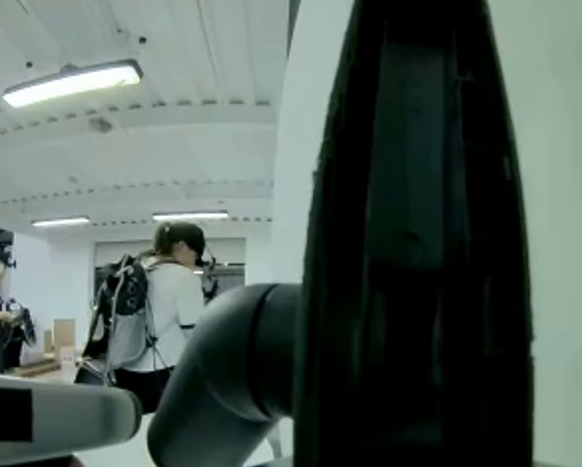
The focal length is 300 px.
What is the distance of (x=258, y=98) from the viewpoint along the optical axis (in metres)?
2.79

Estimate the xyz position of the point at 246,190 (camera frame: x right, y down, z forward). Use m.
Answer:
(-0.655, -0.620, 4.667)

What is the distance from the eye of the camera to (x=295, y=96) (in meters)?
0.65

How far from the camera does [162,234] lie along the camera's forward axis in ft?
5.05

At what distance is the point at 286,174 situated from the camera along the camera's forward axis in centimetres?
60.2

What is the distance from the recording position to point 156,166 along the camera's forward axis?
4081 millimetres

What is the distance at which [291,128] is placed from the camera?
2.054 ft

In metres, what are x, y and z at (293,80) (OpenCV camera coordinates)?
(-0.009, -0.326, 0.658)

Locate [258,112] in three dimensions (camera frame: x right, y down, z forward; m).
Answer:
(-0.333, -1.088, 2.873)

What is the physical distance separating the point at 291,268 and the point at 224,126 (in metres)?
2.67

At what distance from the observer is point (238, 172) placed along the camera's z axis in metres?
4.30

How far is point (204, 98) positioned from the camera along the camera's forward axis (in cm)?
281.3

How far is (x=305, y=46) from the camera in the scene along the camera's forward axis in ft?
2.24

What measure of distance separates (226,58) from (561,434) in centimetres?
272.9
